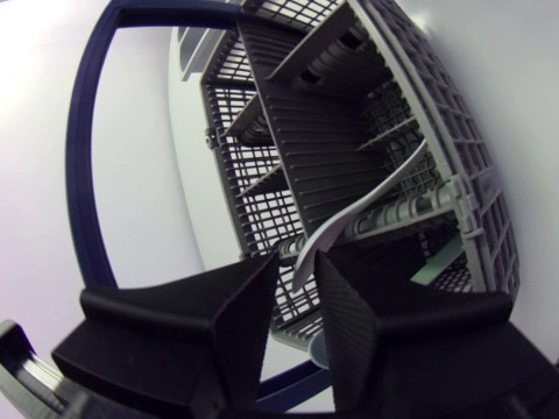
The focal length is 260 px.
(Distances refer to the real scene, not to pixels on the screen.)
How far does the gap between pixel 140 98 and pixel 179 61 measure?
0.352 meters

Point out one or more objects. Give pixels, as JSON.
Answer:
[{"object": "curved silver utensil handle", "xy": [369, 194]}]

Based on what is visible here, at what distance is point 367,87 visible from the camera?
0.588 feet

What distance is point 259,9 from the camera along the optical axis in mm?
148

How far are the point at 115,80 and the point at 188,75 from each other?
1.475 ft

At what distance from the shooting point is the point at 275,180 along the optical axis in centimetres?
19.2

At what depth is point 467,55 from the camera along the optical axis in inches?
5.12

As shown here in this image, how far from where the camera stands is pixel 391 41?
0.263ft

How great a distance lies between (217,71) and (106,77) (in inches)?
27.69

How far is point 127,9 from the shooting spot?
9.8cm

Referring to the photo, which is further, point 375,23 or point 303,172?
point 303,172

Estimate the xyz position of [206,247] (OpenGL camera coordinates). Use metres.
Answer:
(-0.168, -0.088, -0.590)

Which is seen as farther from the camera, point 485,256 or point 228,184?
point 228,184

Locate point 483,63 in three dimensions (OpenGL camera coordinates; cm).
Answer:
(14.3, 10.1, -12.2)

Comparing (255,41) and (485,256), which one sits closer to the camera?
(485,256)

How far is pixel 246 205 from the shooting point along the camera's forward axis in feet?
0.656

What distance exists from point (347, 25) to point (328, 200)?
0.100 meters

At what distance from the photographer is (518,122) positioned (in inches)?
4.51
